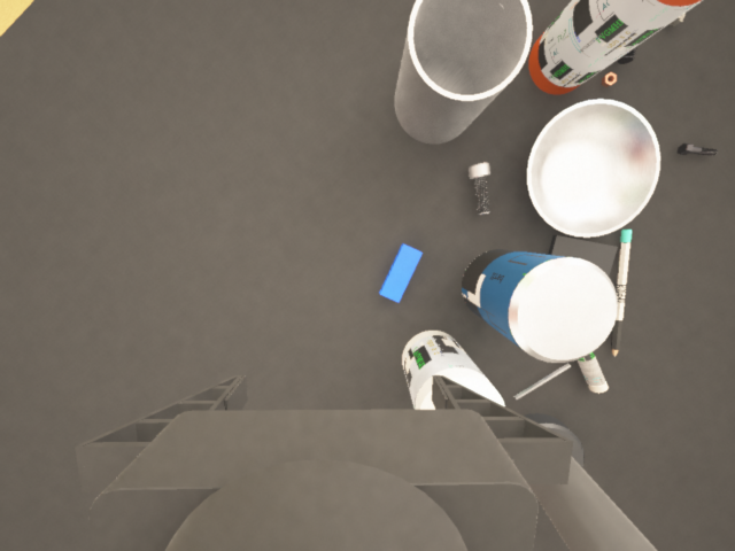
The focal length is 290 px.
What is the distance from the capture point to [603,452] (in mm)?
333

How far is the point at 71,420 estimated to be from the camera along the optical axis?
1.071ft

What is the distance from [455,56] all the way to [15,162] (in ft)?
1.420

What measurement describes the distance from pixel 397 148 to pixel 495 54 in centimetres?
10.2

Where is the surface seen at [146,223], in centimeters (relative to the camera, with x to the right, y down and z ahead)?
(-22.3, -5.3, 29.5)

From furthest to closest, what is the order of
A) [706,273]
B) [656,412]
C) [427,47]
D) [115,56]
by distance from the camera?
[656,412] → [706,273] → [115,56] → [427,47]

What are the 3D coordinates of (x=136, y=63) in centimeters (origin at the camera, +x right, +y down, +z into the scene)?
(-21.6, -19.8, 27.4)

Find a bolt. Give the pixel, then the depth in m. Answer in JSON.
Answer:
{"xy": [480, 185], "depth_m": 0.278}

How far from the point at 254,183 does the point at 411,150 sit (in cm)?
15.8

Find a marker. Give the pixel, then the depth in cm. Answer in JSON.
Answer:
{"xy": [593, 373], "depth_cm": 30.3}

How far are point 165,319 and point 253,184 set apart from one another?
0.171 m

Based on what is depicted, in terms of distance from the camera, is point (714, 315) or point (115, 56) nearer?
point (115, 56)

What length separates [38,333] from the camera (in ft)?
1.022

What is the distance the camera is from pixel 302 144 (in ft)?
0.933

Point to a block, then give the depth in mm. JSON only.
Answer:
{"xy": [400, 272], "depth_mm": 291}

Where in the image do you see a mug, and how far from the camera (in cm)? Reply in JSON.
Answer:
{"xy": [458, 63], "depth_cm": 27.0}

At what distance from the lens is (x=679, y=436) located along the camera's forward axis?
0.331 meters

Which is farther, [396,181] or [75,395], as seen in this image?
[75,395]

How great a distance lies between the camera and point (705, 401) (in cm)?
32.4

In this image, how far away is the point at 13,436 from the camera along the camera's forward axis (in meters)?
0.329

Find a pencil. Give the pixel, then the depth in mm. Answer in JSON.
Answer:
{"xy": [620, 289], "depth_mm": 299}

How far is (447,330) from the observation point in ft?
1.024

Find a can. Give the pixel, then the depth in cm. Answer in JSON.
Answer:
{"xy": [542, 302], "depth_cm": 19.5}
